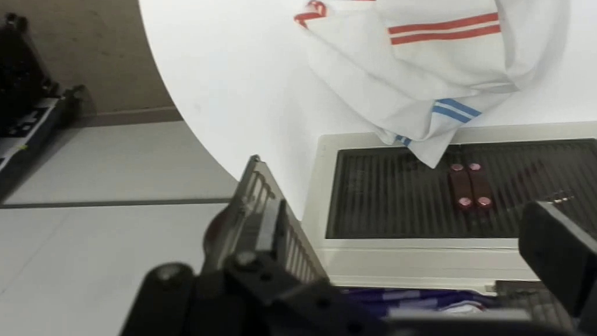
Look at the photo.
closer to camera (pixel x=134, y=216 vs pixel x=394, y=77): pixel x=394, y=77
pixel x=314, y=60 depth estimate: 65 cm
3D dist pixel x=134, y=216 to pixel x=394, y=77: 90 cm
pixel x=304, y=157-pixel x=29, y=154 closer to camera: pixel x=304, y=157
depth of pixel x=403, y=232: 55 cm
pixel x=191, y=153 to pixel x=314, y=60 dist: 87 cm
pixel x=304, y=157 to pixel x=29, y=154 dist: 134 cm
